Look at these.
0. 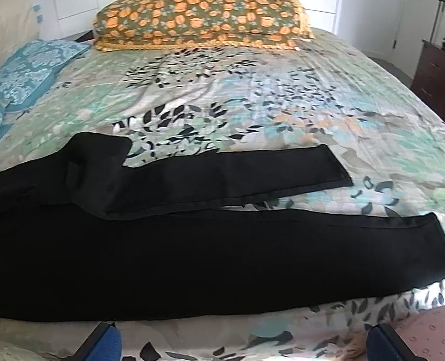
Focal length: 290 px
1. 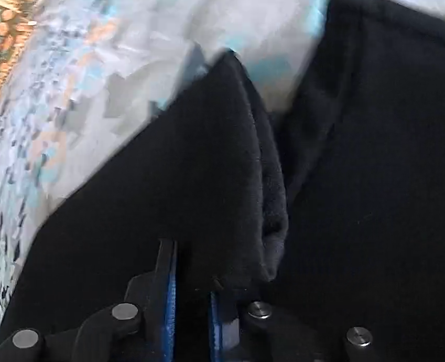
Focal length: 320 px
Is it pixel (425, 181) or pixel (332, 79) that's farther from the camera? Pixel (332, 79).
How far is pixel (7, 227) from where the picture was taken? 388 millimeters.
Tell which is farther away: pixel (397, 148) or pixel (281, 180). Pixel (281, 180).
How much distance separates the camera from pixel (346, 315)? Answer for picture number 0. 304 millimeters.
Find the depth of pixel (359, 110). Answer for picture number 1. 107 millimeters.
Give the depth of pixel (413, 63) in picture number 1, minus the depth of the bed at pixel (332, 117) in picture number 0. -591 millimeters.
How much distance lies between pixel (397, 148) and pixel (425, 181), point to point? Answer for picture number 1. 15 millimeters.
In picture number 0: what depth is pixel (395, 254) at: 351 millimeters.
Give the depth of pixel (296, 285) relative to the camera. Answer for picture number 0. 328 millimeters.
